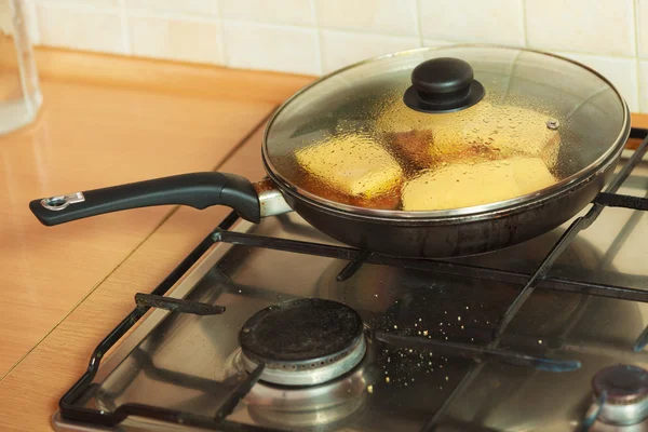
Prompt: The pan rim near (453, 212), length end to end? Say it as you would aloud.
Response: Twenty-six centimetres

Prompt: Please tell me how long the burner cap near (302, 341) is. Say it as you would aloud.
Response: Nine centimetres

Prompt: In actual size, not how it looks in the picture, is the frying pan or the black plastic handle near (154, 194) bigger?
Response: The frying pan

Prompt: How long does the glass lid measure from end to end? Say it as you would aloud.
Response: Twenty-eight centimetres

